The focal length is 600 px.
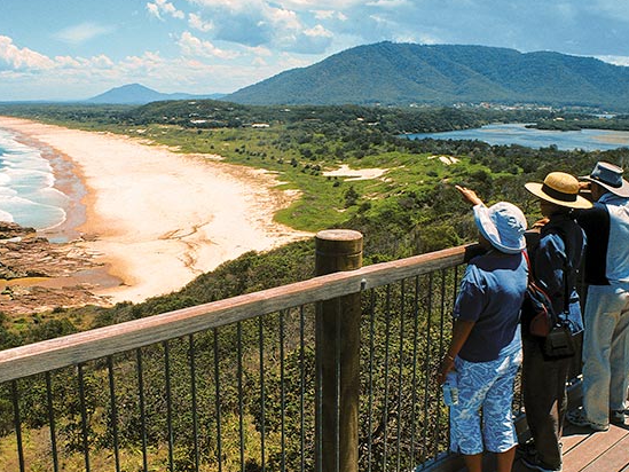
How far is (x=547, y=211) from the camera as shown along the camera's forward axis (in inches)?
134

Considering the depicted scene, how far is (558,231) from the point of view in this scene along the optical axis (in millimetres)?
3287

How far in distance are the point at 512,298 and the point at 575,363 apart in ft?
6.85

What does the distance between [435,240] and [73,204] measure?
30068 millimetres

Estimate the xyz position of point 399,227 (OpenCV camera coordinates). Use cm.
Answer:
(390, -40, 2753)

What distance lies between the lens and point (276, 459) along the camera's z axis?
6.54 metres

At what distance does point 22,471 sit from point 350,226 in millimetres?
26903

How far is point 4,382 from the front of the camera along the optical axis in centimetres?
176

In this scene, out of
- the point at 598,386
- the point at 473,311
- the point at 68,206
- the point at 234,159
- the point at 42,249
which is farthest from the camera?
the point at 234,159

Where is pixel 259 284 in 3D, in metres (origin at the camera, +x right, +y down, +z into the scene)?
(-1.69, 1.49, 18.27)

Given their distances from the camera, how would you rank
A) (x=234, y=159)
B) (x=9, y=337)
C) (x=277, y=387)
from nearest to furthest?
1. (x=277, y=387)
2. (x=9, y=337)
3. (x=234, y=159)

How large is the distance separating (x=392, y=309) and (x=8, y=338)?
11269 millimetres

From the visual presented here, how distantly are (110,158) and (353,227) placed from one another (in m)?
47.5

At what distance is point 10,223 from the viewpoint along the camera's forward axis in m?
32.3

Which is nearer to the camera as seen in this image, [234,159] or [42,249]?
[42,249]

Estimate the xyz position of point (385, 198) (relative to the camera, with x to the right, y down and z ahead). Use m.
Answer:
(4.59, -2.41, 38.65)

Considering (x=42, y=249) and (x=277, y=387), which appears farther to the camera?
(x=42, y=249)

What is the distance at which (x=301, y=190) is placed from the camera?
4490 centimetres

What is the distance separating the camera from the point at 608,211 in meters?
3.60

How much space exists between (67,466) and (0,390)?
4.42 m

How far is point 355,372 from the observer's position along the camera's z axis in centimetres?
291

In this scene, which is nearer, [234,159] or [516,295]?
[516,295]

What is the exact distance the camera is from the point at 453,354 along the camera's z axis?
2867 mm
